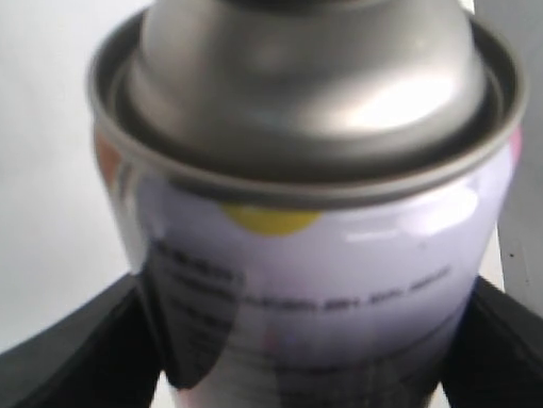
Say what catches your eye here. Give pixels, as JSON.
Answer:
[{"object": "spray can", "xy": [312, 223]}]

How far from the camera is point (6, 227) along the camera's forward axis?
0.20 m

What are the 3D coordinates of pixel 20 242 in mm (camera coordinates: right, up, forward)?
(-95, -14, 207)

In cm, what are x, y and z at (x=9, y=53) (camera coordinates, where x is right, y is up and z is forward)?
(-9.7, 5.6, 19.8)

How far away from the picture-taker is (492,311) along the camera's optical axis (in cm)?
9.0

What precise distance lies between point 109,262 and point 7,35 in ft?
0.32

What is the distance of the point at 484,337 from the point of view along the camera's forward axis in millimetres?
91

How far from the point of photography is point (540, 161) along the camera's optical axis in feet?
2.34

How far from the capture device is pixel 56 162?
0.21 m

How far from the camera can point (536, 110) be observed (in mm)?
690

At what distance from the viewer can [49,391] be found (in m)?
0.07

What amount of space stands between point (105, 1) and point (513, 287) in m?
0.78

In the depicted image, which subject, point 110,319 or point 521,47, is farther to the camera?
point 521,47

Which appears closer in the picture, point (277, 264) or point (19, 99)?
point (277, 264)

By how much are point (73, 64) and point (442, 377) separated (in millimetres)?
182

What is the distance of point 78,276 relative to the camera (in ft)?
0.73
